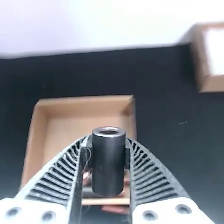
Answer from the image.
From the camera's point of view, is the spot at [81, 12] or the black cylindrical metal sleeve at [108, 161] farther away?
the spot at [81, 12]
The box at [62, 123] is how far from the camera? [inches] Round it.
roughly 15in
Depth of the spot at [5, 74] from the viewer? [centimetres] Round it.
roughly 46cm
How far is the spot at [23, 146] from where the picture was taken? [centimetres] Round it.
roughly 39cm
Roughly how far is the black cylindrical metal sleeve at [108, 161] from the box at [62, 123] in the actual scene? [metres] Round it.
roughly 0.28m
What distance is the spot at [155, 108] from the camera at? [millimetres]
roughly 372mm
